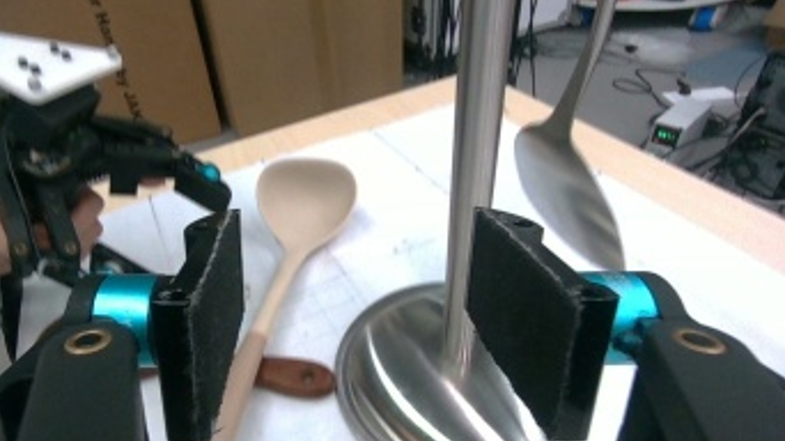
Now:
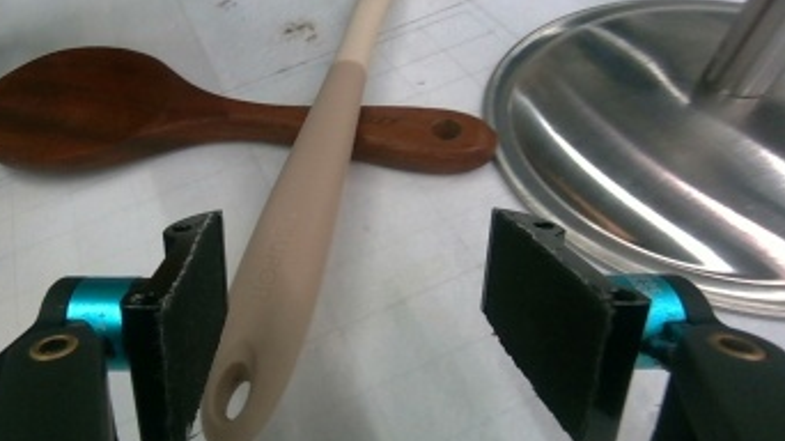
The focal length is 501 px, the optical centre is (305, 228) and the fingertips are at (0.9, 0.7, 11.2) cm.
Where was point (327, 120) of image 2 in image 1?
[242, 363]
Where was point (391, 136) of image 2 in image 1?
[277, 376]
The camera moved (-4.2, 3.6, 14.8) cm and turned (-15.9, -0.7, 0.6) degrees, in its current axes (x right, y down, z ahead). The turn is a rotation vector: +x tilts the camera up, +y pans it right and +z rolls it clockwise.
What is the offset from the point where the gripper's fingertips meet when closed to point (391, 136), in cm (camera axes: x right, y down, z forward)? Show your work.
In image 1: (277, 376)
Lens distortion: small
Corrected for the turn = (277, 376) rotated by (15.9, 0.7, -0.6) degrees = (285, 233)
Disparity in x = 285 - 391 = -106 px
Pixels from centre = 285 - 305 = -20 px
Depth = (focal length × move right - pixels from centre × move ahead) / disparity = (501 × (-4.2) - (-20) × 14.8) / (-106) = (-2104.2 - (-296)) / (-106) = -1808.2 / (-106) = 17.1 cm
Right of the camera = (x - centre x) × depth / focal length = (391 - 305) × 17.1 / 501 = 2.9 cm
Down from the camera = (y - centre y) × depth / focal length = (136 - 228) × 17.1 / 501 = -3.1 cm
Offset = (right, down, depth) - fingertips = (2.9, -3.1, 17.1) - (0.9, 0.7, 11.2) = (2.0, -3.8, 5.9) cm
Between the fingers? no
